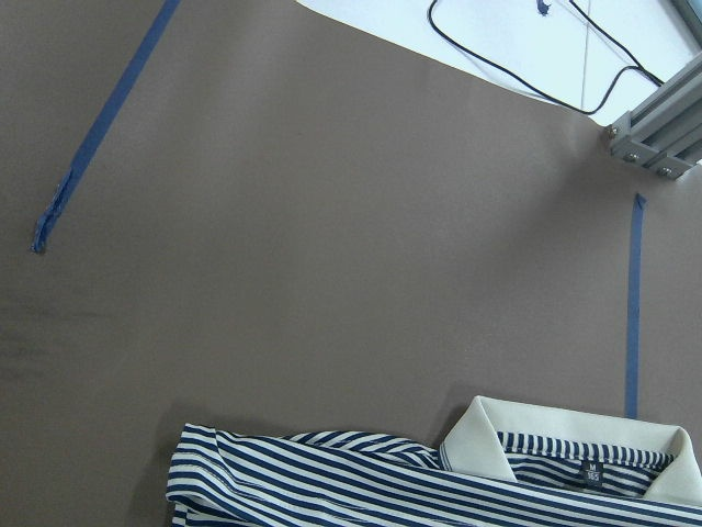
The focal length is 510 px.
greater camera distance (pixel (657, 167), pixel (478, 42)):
pixel (478, 42)
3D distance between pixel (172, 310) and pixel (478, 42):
484 mm
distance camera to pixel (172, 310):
301 mm
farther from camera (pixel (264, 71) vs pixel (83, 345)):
pixel (264, 71)
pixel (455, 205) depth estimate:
376 mm
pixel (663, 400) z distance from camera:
363 mm
